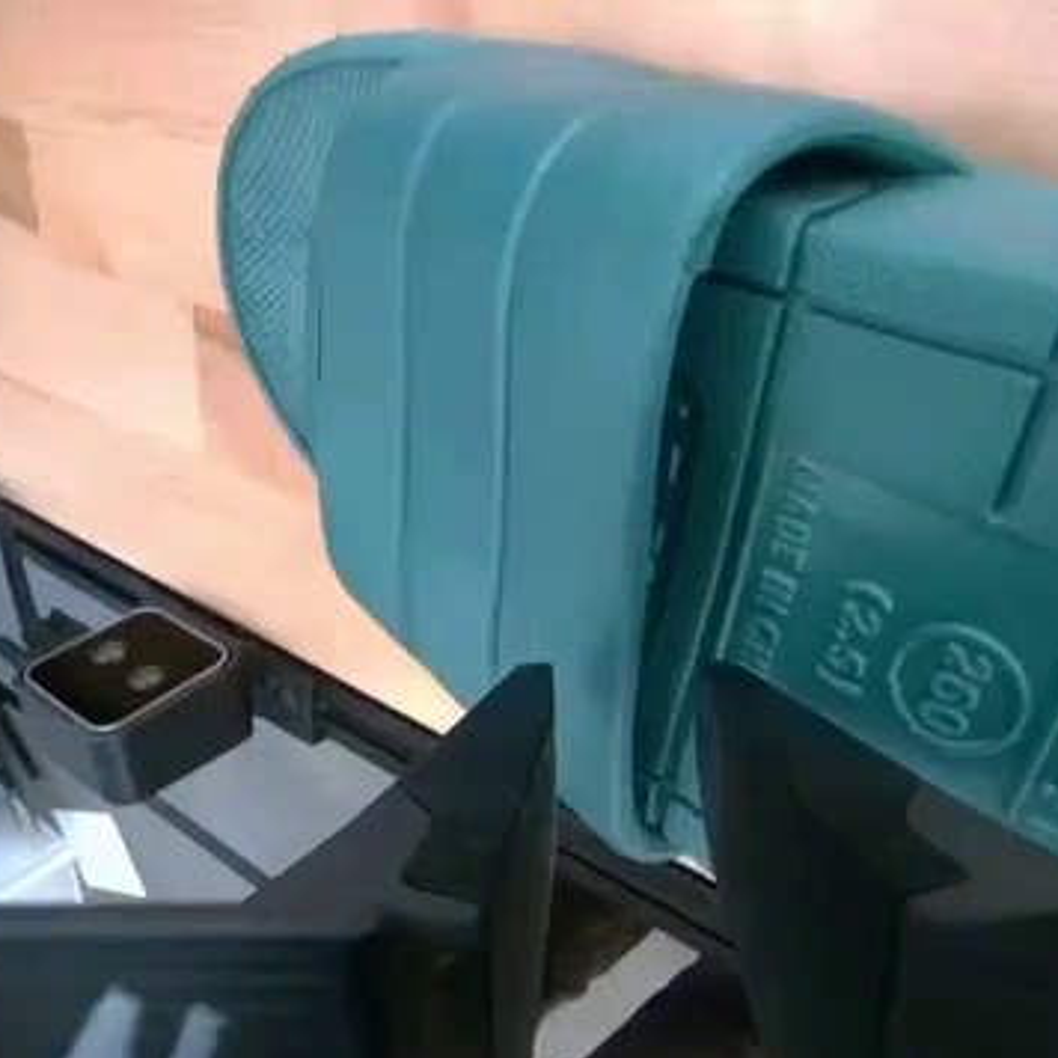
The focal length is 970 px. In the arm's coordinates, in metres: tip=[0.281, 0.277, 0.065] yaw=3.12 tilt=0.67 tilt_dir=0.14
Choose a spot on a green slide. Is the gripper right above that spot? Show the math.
Green slide: pixel (634, 699)
Spot straight below the gripper: (660, 683)
Error right in the image: about -0.006 m
Error up in the image: about -0.007 m
Image right, in the arm's axes = (cos(yaw), sin(yaw)) = (cos(3.12), sin(3.12)) = (-1.000, 0.022)
Image up, in the arm's axes = (-sin(yaw), cos(yaw)) = (-0.022, -1.000)
Move = error right * image right + error up * image up = -0.006 * (-1.000, 0.022) + (-0.007) * (-0.022, -1.000) = (0.006, 0.007) m
Target = tip + move = (0.281, 0.277) + (0.006, 0.007) = (0.287, 0.284) m
Length of the move = sqrt(0.006^2 + 0.007^2) = 0.009 m
Lined up (within 0.02 m)? 0.009 < 0.02, so yes
